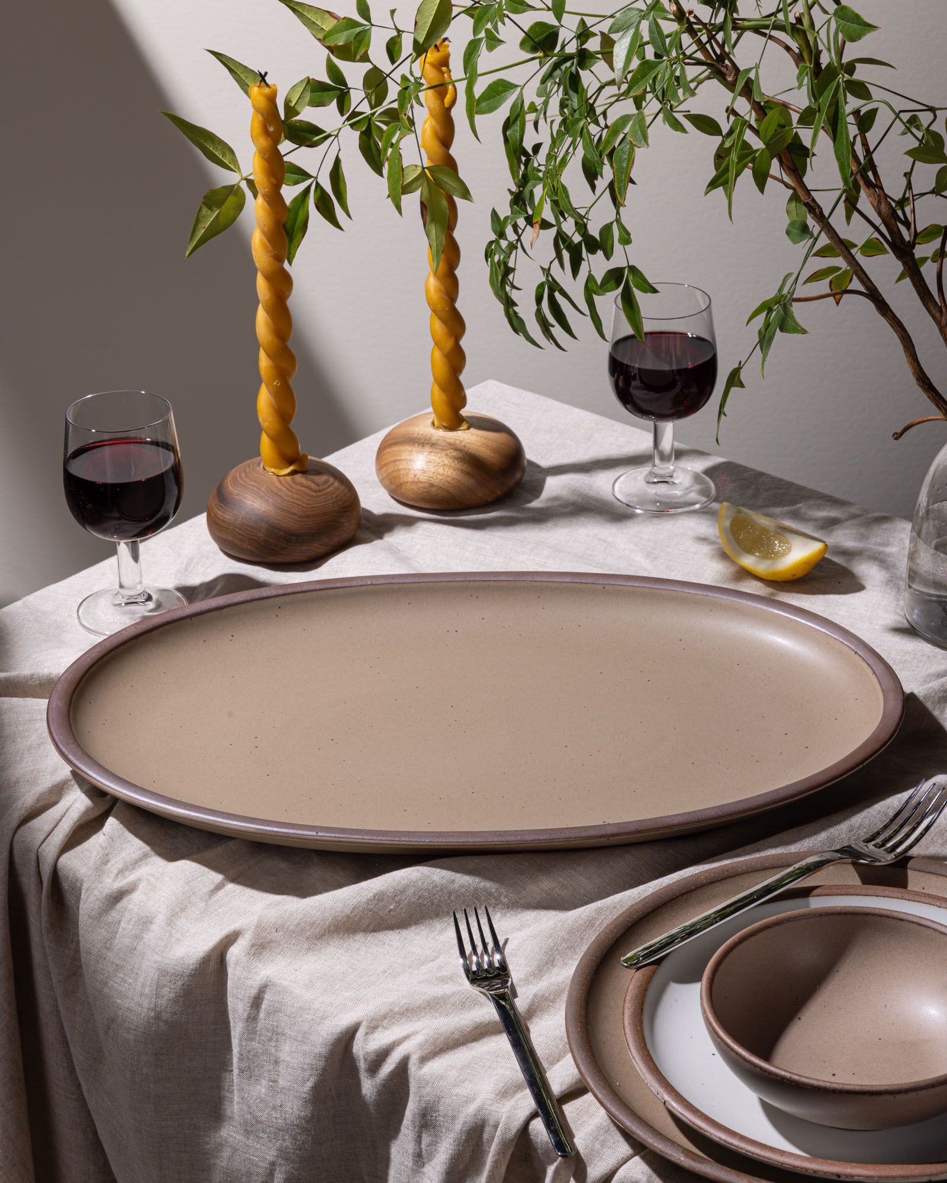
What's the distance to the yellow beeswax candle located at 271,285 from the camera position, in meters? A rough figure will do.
around 1.14 m
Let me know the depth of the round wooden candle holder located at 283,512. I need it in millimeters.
around 1150 mm
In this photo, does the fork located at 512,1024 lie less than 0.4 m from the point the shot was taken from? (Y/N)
N
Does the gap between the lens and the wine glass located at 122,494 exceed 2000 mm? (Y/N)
N
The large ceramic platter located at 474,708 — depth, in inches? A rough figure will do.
around 40 in
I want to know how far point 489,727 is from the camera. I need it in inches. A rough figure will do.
around 39 in
